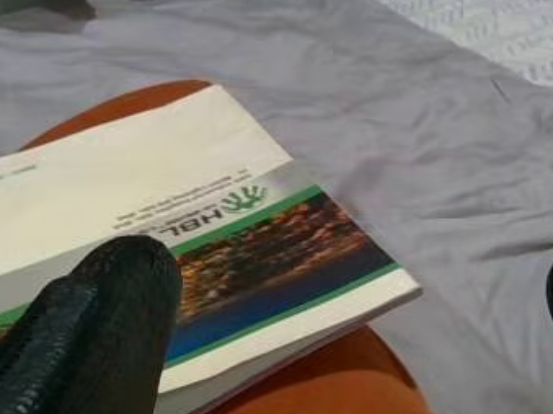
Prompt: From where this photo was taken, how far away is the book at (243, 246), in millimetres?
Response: 340

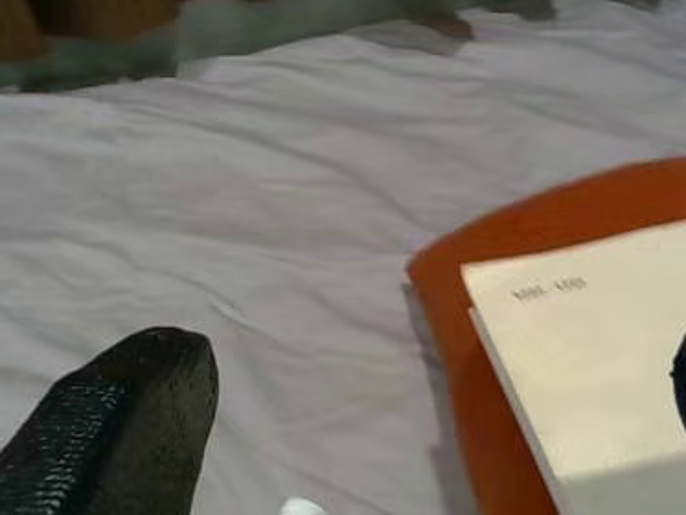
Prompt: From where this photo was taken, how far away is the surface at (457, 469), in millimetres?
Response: 444

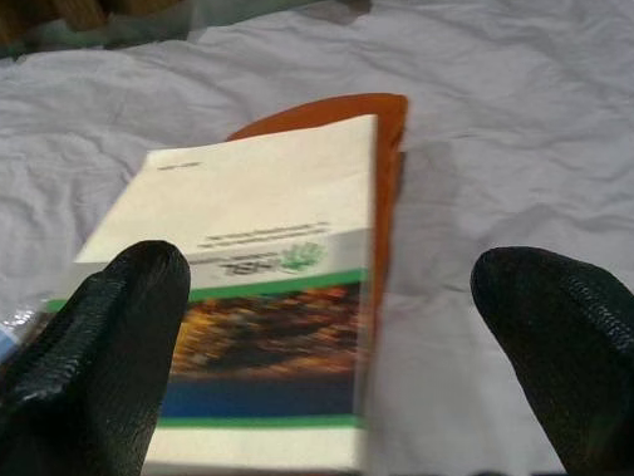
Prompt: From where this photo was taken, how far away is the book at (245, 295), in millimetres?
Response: 273

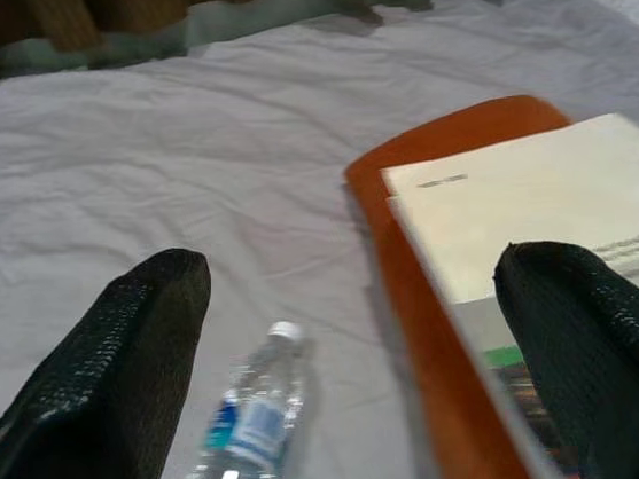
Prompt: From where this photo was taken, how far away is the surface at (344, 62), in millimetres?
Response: 797

